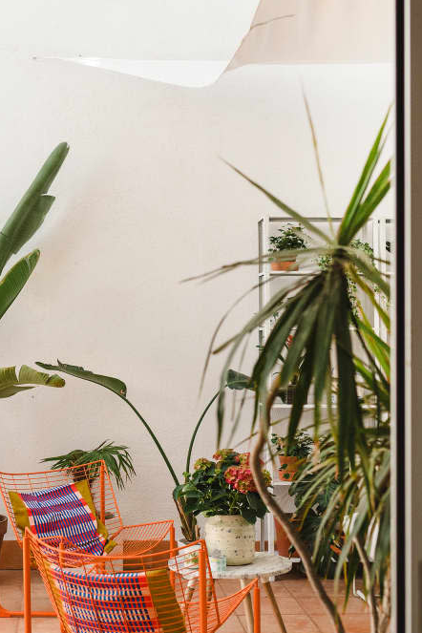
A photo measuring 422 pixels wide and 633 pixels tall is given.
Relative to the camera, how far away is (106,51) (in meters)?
6.33

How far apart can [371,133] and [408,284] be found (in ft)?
17.2

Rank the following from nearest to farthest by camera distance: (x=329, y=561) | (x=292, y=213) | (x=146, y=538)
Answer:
(x=292, y=213) → (x=329, y=561) → (x=146, y=538)

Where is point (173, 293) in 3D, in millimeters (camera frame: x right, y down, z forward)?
(-247, -148, 6324)

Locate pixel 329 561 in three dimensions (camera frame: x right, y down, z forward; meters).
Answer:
(0.26, 0.54, 2.10)

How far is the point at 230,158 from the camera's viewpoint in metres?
6.40

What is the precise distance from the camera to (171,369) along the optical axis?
20.7ft

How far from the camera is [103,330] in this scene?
20.5 ft

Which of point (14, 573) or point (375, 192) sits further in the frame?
point (14, 573)

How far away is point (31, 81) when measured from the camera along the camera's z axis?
6238 millimetres

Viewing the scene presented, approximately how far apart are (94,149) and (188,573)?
3.25 m

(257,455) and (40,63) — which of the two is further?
(40,63)

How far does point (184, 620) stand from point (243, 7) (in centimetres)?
441

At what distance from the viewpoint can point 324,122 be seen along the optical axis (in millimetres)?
6485

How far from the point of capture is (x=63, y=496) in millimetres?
4650

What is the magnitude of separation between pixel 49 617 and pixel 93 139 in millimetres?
3005

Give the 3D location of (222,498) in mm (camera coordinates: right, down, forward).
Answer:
(50, 766, 4031)

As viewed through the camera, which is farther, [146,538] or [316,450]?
[146,538]

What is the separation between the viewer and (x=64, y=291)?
6215mm

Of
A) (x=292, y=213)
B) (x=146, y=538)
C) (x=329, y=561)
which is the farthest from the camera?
(x=146, y=538)

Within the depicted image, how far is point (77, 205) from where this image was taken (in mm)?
6244

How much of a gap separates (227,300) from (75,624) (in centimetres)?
332

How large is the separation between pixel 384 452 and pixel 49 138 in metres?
4.83
